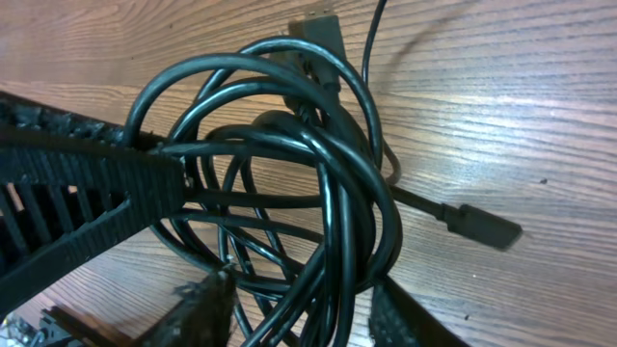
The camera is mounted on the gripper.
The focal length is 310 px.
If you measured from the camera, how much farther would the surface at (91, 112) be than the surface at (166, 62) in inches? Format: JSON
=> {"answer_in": 3.0}
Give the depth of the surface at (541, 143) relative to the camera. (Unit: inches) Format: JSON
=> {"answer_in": 9.0}
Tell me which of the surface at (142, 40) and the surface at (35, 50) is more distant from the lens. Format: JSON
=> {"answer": "surface at (35, 50)"}
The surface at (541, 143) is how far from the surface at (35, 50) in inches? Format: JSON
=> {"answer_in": 31.3}
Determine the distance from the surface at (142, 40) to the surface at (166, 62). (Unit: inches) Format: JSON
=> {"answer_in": 2.6}
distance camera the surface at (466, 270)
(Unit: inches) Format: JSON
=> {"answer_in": 9.8}
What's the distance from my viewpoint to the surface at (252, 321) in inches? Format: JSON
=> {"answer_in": 13.3}
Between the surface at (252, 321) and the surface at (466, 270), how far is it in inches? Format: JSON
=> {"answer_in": 8.8}
